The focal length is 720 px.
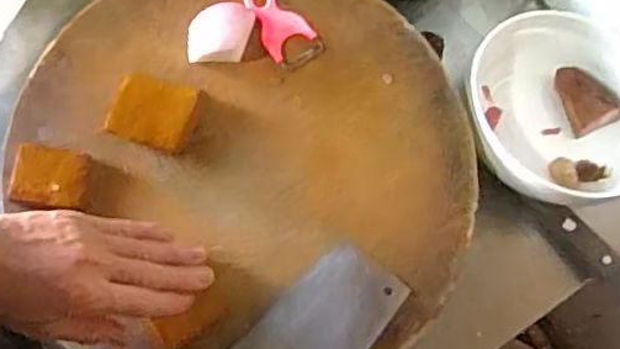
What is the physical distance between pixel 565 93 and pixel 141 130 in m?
0.413

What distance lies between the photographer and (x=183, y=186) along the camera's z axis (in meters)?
0.589

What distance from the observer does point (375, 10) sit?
2.096 feet

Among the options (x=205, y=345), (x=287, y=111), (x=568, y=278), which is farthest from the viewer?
(x=568, y=278)

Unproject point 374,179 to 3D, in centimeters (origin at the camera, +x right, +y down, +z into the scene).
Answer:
(5.3, 0.4, 60.9)

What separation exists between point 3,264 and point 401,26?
38.7 centimetres

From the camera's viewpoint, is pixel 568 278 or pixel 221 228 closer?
pixel 221 228

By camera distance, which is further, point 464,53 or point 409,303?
point 464,53

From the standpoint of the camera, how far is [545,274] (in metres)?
0.708

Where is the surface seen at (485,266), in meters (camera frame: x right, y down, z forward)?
(0.170, 0.090, 0.716)

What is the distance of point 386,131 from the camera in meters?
0.621

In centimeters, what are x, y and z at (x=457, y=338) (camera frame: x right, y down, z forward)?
(13.6, 15.2, 68.0)

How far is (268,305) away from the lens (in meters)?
0.567

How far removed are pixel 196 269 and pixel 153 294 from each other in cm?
4.1

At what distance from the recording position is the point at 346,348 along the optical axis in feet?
1.831

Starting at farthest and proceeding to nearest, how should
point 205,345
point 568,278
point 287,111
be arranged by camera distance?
point 568,278 > point 287,111 > point 205,345

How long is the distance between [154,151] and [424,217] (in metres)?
0.230

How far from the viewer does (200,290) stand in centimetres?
54.7

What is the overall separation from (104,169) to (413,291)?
270 mm

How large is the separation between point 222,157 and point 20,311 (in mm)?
205

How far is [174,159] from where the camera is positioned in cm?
59.1

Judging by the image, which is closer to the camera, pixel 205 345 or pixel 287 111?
pixel 205 345

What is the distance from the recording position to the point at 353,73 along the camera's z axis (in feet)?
2.061
